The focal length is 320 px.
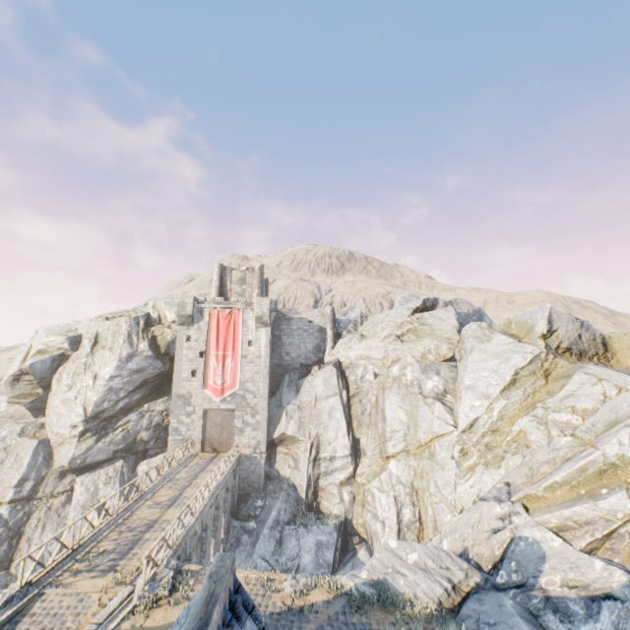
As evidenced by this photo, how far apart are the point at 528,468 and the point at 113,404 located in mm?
32369

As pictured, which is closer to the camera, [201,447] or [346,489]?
[346,489]

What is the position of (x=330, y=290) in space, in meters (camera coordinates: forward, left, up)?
(79.19, -3.84, 6.06)

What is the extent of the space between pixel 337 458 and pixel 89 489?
70.8 feet

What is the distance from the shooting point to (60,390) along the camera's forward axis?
30859mm

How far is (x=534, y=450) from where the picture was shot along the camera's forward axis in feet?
56.2

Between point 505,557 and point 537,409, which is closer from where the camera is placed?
point 505,557

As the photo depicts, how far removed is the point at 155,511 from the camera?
17.4 m

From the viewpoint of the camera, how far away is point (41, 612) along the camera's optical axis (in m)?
10.5

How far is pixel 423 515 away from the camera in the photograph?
19.5m

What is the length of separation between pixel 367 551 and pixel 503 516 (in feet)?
37.5

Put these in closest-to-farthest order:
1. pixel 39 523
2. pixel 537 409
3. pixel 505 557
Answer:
1. pixel 505 557
2. pixel 537 409
3. pixel 39 523

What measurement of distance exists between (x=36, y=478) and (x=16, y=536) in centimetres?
428

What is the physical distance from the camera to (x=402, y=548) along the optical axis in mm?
12992

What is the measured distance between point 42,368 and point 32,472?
32.5 feet

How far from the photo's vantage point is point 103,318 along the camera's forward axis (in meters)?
35.5

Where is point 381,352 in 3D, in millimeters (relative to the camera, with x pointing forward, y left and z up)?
(30000, -6328, -3609)

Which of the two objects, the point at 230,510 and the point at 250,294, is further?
the point at 250,294

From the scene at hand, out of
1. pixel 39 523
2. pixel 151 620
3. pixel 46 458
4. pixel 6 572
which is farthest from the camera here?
pixel 46 458

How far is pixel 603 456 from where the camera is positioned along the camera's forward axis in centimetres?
1220

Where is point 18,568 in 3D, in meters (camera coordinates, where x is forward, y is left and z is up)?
(23.39, 22.04, -18.82)

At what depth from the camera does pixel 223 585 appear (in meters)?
2.44

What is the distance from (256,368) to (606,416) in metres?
25.0
